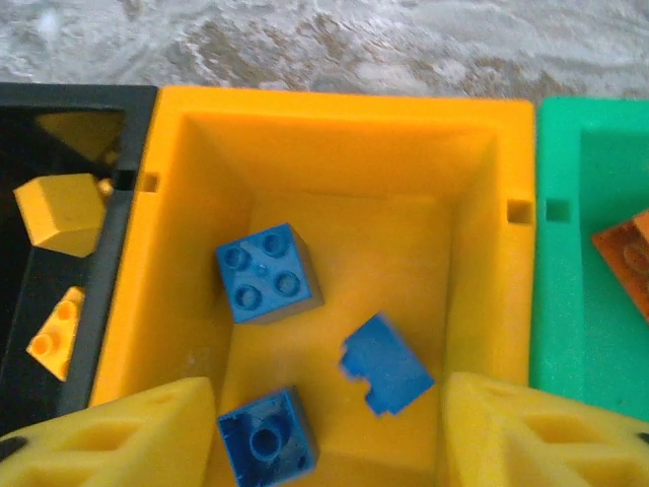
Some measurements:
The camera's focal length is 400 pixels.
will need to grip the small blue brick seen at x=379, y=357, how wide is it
Maybe 2.1 cm.
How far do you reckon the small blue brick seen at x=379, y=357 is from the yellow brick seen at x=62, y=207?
About 16.0 cm.
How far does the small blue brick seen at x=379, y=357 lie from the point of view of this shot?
About 15.2 cm from the camera.
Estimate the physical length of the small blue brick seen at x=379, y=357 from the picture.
I'd put the small blue brick seen at x=379, y=357 at 3.4 cm.
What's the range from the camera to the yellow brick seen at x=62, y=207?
It's about 18.4 cm away.
